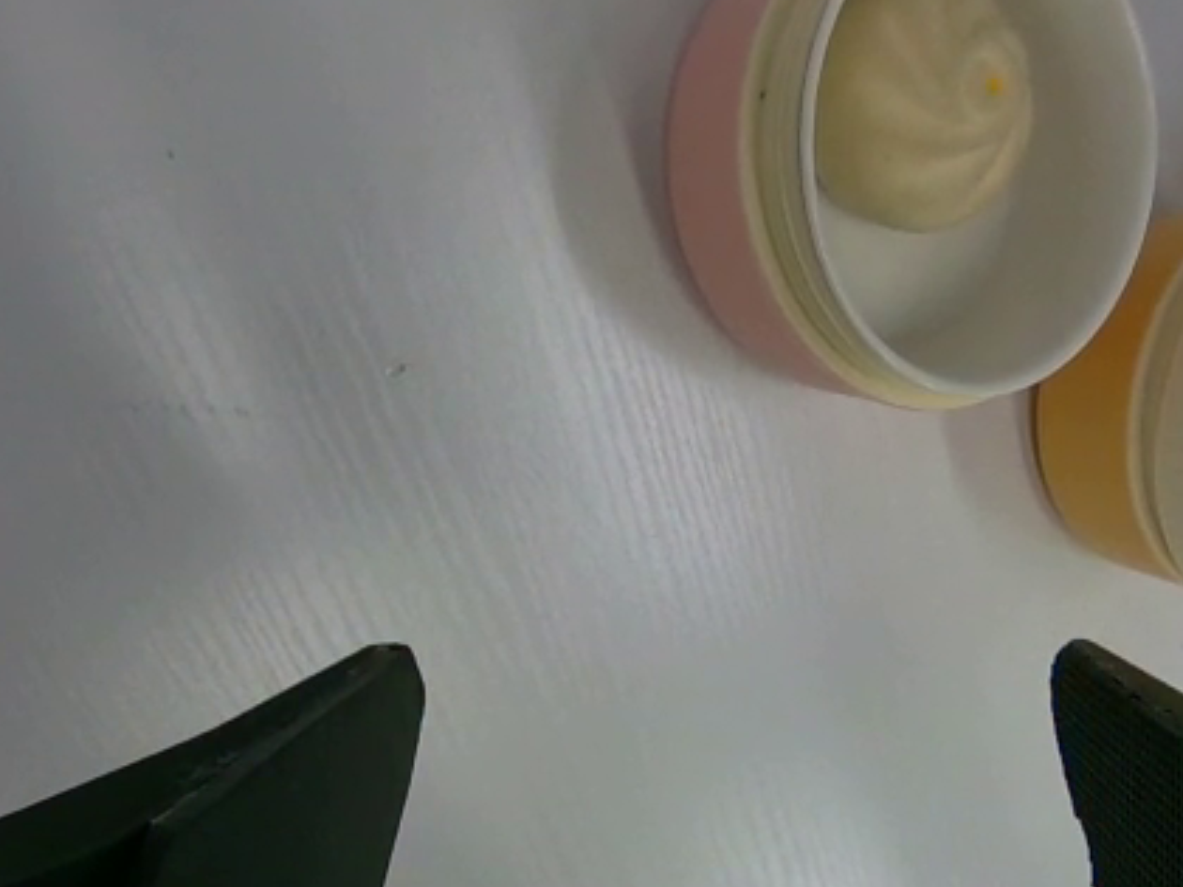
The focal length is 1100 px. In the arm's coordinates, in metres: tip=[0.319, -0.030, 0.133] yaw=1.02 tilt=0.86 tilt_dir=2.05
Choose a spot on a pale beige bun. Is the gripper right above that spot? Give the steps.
Pale beige bun: at (922, 99)
Going straight down, the gripper lands at: (463, 542)
Offset right in the image ≈ 0.091 m
Offset up in the image ≈ 0.096 m
Image right, in the arm's axes = (cos(yaw), sin(yaw)) = (cos(1.02), sin(1.02)) = (0.523, 0.852)
Image up, in the arm's axes = (-sin(yaw), cos(yaw)) = (-0.852, 0.523)
Move = offset right × image right + offset up × image up = 0.091 × (0.523, 0.852) + 0.096 × (-0.852, 0.523) = (-0.034, 0.128) m
Target = tip + move = (0.319, -0.030) + (-0.034, 0.128) = (0.285, 0.098) m
Distance to move = √((-0.034)² + 0.128²) = 0.132 m
Lined up (within 0.02 m)? 0.132 ≥ 0.02, so no
